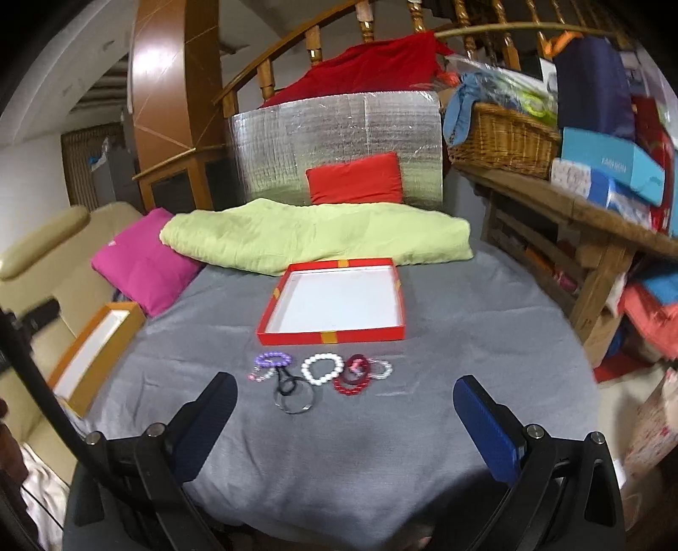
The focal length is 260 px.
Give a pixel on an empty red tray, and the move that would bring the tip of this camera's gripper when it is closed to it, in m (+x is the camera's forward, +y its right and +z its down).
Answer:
[333,337], offset (0.314, -0.018, 0.030)

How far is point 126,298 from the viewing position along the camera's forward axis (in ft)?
2.079

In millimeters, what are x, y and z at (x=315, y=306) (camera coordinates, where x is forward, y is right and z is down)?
(544, -58, 17)

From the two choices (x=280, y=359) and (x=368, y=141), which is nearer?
(x=280, y=359)

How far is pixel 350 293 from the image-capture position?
569 millimetres

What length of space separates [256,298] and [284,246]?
0.158 metres

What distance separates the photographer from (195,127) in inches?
33.25

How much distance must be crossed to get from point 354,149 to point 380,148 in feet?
0.386

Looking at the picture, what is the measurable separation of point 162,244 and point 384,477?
2.751 feet

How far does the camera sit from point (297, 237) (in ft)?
2.251

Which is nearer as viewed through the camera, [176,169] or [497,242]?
[176,169]

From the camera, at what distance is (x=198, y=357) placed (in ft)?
1.476

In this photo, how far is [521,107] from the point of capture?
1.500 feet

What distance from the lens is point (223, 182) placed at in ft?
3.618

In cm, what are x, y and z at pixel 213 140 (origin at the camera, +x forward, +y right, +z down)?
(98.3, -63.4, -77.3)

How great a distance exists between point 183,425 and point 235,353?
0.421 m

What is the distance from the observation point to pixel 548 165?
0.538 meters

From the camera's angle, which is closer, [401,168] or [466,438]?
[466,438]
